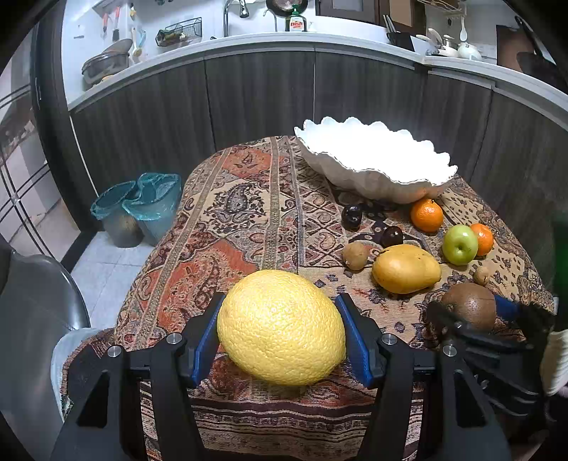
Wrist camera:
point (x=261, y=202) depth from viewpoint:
28.3 centimeters.
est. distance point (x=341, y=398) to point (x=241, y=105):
86.4 centimeters.
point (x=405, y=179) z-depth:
33.7 centimeters.
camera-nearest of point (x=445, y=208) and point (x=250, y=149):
Point (x=445, y=208).
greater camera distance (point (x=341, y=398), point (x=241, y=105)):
Point (x=241, y=105).
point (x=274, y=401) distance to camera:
11.8 centimeters.
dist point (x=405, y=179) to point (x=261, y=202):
26.3 centimeters.
